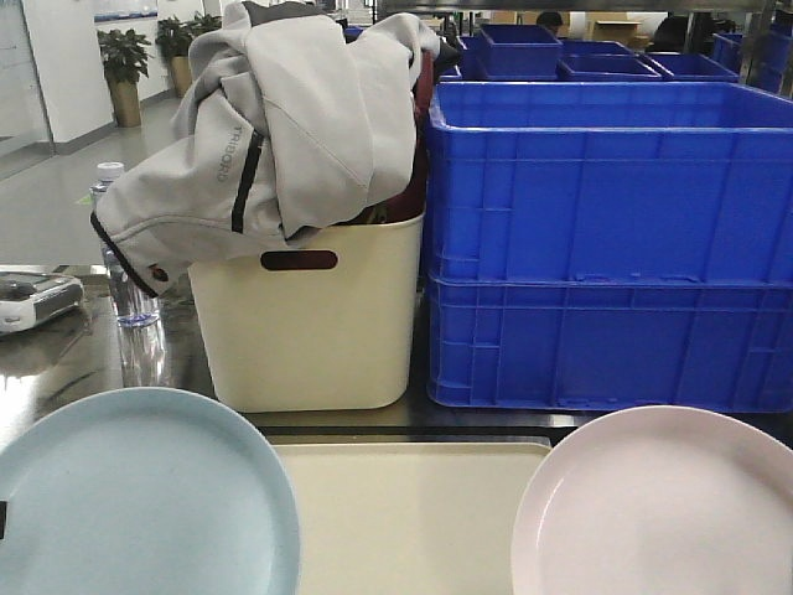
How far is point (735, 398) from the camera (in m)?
0.697
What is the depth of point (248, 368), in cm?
66.4
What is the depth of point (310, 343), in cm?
65.5
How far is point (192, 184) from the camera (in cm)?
48.3
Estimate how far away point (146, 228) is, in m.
0.507
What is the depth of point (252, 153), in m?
0.479
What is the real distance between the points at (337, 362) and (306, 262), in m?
0.120
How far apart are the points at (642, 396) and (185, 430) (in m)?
0.529
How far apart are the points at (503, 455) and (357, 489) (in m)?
0.155
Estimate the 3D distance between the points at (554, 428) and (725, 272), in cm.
24.5
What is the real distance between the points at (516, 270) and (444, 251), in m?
0.077
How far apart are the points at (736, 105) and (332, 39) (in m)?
0.559
